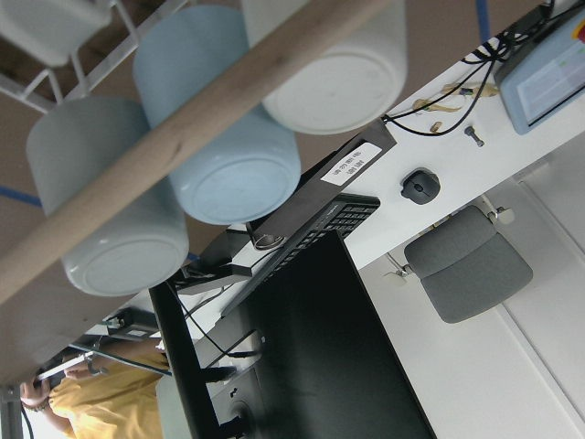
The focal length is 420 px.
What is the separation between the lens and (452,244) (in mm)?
1959

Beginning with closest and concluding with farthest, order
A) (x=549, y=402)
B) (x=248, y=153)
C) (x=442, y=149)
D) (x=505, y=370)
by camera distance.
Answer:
(x=248, y=153)
(x=442, y=149)
(x=549, y=402)
(x=505, y=370)

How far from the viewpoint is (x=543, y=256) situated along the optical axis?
2033 millimetres

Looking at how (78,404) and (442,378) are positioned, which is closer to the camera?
(78,404)

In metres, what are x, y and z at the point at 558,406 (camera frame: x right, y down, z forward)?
(1.182, 0.842, 1.878)

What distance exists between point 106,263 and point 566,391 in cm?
226.3

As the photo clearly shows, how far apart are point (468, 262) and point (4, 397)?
1836 millimetres

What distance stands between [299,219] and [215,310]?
405 millimetres

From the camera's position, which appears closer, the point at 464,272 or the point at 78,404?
the point at 78,404

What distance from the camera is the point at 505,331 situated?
2.066 meters

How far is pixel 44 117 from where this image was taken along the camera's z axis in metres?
0.201

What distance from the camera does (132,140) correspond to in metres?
0.199

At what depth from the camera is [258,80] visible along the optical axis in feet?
0.395

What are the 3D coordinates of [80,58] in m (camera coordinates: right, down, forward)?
(-0.139, -0.104, 0.275)

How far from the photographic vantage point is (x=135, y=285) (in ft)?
0.727

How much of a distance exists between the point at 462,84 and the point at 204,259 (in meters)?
0.482

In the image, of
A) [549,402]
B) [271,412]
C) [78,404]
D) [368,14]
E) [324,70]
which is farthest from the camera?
[549,402]

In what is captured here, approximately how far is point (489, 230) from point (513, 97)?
1361 millimetres

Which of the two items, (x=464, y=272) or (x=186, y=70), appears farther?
(x=464, y=272)

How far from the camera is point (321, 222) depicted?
801 millimetres

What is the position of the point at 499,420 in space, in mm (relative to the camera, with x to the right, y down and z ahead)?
(972, 954, 1988)

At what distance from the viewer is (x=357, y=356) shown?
499mm
